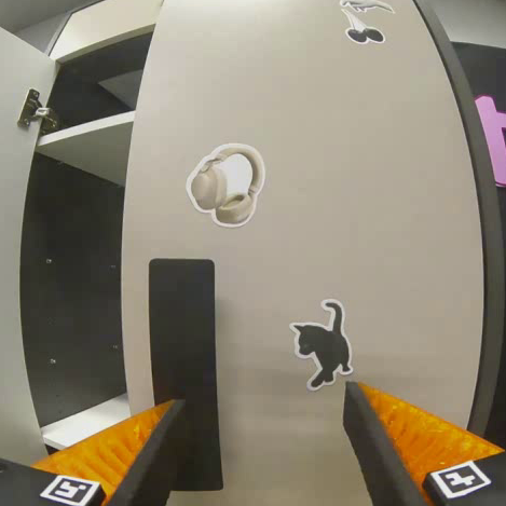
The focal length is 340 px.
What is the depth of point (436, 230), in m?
0.21
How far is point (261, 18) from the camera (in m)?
0.27
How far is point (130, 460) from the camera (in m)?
0.09
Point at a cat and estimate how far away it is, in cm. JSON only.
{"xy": [319, 343], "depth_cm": 21.6}
